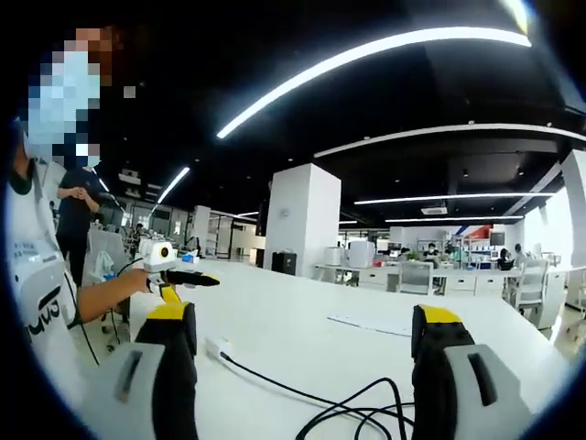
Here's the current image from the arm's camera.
the surface at [229, 297] vs the surface at [216, 324] closest: The surface at [216, 324]
viewer distance to the surface at [386, 201]: 16.0 ft
the surface at [262, 325] observed depth: 1.6 ft
the surface at [452, 129] z distance from camera: 6.3 ft
camera depth of the surface at [250, 129]: 9.6 ft
